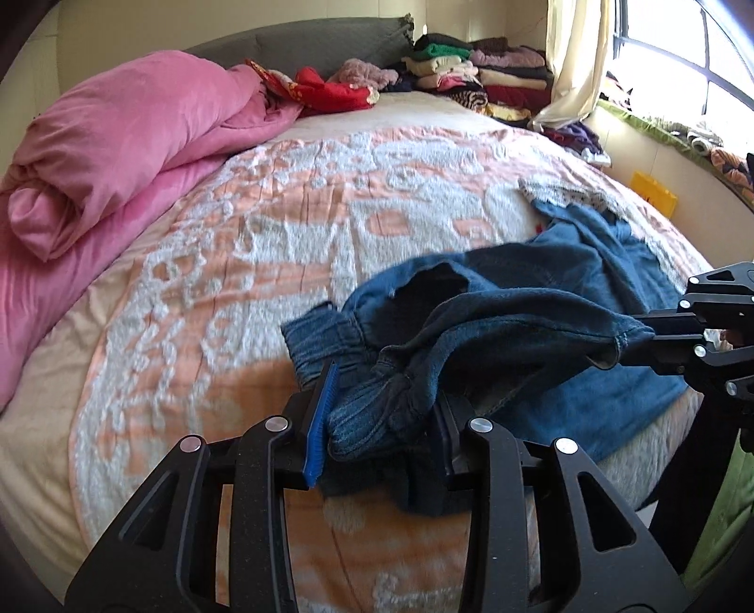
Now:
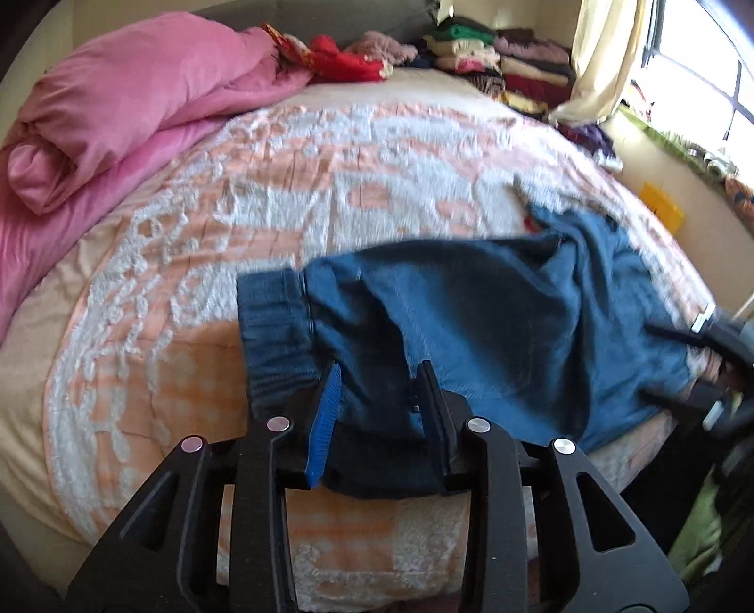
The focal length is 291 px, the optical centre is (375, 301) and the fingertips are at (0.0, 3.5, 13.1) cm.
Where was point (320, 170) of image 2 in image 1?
[334, 201]
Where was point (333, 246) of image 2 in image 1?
[363, 275]
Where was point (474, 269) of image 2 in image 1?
[505, 279]
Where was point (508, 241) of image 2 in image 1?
[529, 248]
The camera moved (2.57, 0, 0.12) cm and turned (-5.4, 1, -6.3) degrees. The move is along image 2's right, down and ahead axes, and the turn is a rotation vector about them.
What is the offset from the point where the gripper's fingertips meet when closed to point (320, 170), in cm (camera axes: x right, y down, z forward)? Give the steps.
In image 1: (334, 201)
Lens distortion: too large to triangulate
Depth by eye ≈ 31.3 cm
Right of the camera ≈ -6.5 cm
Down from the camera ≈ -15.4 cm
Offset = (right, down, depth) - fingertips = (-6.5, -15.4, 31.3) - (0.0, 3.5, 13.1) = (-6.5, -18.9, 18.2) cm
Would the fingertips close on that exact spot? no
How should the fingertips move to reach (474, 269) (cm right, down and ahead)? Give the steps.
In image 1: (505, 279)
Lens distortion: too large to triangulate
Depth by eye ≈ 19.5 cm
Right of the camera ≈ 6.9 cm
Down from the camera ≈ -2.2 cm
Offset = (right, down, depth) - fingertips = (6.9, -2.2, 19.5) - (0.0, 3.5, 13.1) = (6.9, -5.7, 6.4) cm
Would the fingertips close on that exact spot? no
